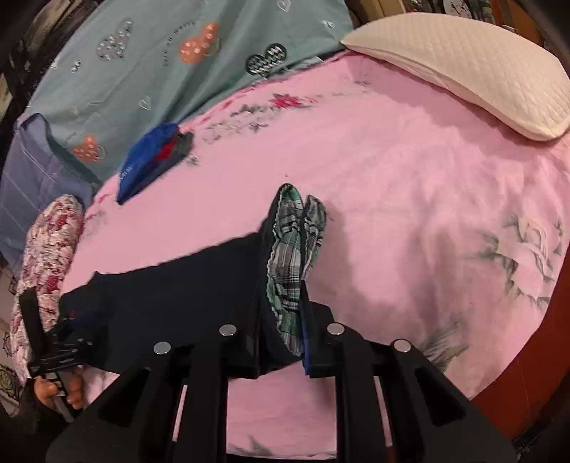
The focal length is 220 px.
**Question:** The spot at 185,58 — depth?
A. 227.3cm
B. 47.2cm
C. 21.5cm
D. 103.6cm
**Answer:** B. 47.2cm

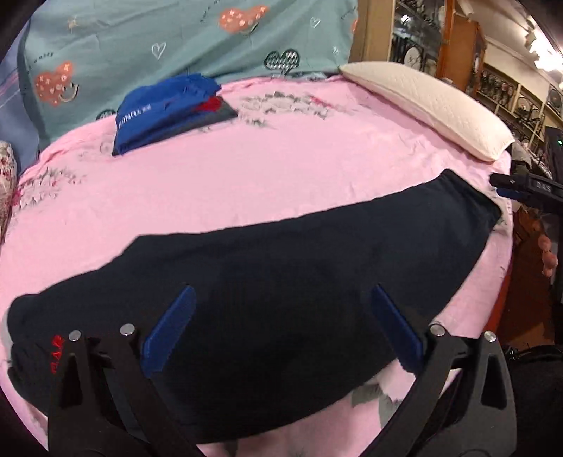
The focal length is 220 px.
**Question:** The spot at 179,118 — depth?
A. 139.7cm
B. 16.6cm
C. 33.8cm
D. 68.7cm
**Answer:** C. 33.8cm

